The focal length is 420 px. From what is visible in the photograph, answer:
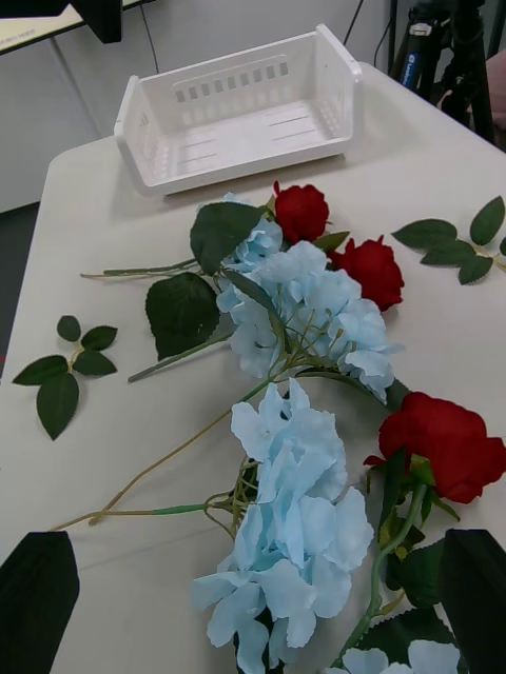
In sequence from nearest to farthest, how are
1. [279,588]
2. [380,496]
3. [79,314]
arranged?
1. [279,588]
2. [380,496]
3. [79,314]

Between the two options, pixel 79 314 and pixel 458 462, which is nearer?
pixel 458 462

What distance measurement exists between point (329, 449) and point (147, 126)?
70.3 centimetres

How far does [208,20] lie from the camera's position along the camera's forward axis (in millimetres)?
1907

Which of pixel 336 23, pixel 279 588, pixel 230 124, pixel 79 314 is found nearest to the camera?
pixel 279 588

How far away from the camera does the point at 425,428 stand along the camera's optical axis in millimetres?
281

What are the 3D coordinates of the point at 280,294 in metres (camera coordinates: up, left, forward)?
(0.040, -0.030, 0.373)

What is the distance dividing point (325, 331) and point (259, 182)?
39.1cm

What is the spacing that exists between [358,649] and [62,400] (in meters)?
0.35

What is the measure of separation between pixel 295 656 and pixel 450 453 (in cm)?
16.5

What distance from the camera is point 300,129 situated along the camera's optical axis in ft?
2.40

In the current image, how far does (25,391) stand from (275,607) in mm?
389

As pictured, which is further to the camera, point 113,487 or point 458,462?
point 113,487

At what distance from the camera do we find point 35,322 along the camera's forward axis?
0.55 m

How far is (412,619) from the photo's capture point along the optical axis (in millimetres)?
264

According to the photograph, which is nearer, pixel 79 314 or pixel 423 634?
pixel 423 634

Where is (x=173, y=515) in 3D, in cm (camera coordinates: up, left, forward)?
(-14.9, 6.2, 34.7)

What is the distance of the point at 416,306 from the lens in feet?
1.43

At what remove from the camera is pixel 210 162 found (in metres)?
0.72

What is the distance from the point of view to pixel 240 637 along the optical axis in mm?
230

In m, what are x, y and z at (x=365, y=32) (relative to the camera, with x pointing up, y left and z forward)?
(1.536, -0.589, 2.050)

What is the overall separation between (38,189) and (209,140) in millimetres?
1965

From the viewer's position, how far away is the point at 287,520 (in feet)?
0.69
